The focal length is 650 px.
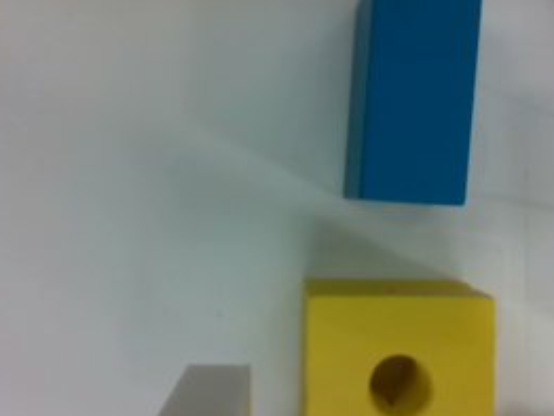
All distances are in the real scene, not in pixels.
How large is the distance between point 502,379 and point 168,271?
110mm

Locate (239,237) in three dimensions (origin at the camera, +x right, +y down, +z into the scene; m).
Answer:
(-0.011, 0.009, 0.201)

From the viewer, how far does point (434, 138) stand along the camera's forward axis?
0.17 metres

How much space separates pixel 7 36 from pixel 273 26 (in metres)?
0.08

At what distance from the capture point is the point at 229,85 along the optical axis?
19.9cm

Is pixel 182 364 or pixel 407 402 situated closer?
pixel 407 402

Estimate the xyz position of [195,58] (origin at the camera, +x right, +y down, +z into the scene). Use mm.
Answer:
(-25, -46, 199)

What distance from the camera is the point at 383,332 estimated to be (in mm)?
173

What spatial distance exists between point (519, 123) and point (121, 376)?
0.14 m

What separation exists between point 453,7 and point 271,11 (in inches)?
2.17

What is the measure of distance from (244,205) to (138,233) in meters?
0.03

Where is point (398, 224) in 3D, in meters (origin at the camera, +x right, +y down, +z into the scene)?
(0.038, 0.005, 0.201)

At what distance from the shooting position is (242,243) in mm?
201

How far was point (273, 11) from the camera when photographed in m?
0.20

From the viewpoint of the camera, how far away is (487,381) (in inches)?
6.81

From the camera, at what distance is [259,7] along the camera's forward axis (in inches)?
7.80

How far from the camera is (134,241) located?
20.0 centimetres

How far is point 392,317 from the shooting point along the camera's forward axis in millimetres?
173

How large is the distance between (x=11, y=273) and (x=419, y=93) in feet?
0.43
